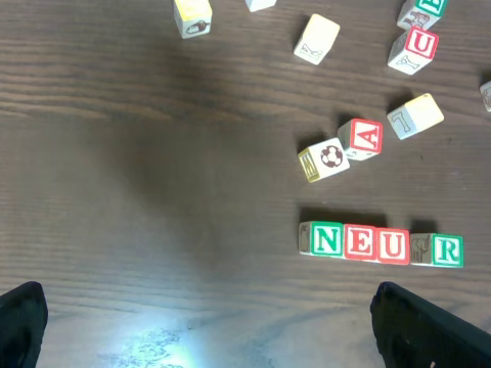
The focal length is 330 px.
Q1. Determine the left-right offset of the red-faced cube at pixel (361, 132) from the fingertips.
A1. My estimate is 14.4 cm to the right.

Q2. Determine the axial distance between the fingertips and the red-faced cube at pixel (361, 132).
A2. Looks like 22.5 cm.

